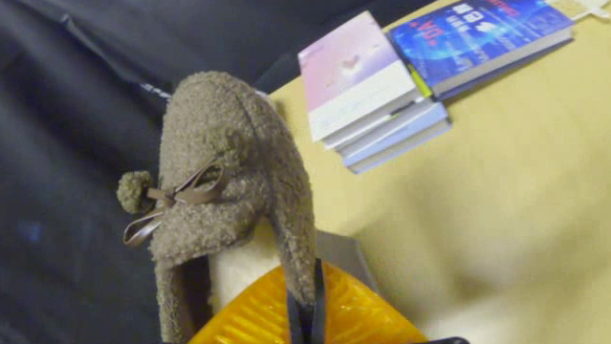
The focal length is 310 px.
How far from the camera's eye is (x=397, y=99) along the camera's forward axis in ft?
1.21

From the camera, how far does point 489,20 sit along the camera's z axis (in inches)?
14.42

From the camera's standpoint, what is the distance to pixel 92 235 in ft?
1.80

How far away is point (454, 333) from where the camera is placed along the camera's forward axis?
11.60 inches

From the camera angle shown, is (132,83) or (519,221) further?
(132,83)

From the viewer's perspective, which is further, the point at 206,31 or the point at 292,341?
the point at 206,31

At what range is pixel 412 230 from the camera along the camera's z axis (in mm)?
383

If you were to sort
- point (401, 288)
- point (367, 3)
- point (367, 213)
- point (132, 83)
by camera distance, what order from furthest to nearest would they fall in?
point (132, 83), point (367, 3), point (367, 213), point (401, 288)

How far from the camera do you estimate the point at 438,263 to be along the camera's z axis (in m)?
0.34

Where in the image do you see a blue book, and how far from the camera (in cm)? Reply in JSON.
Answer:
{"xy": [478, 32], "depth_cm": 36.7}

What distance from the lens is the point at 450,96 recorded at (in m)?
0.38

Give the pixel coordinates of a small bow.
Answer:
[172,198]

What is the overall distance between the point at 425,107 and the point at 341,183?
0.607 feet

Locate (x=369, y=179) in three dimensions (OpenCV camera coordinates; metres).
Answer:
(0.094, 0.013, 0.455)

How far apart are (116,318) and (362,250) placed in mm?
539

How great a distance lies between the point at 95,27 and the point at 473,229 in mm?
989

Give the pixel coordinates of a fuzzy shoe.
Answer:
(225, 175)

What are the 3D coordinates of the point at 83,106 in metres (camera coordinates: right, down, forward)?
(-0.566, -0.177, 0.635)

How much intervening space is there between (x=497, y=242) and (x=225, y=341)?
33.4 centimetres

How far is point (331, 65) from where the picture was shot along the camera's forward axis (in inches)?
18.92

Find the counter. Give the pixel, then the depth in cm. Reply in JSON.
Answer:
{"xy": [550, 195], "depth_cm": 28.4}
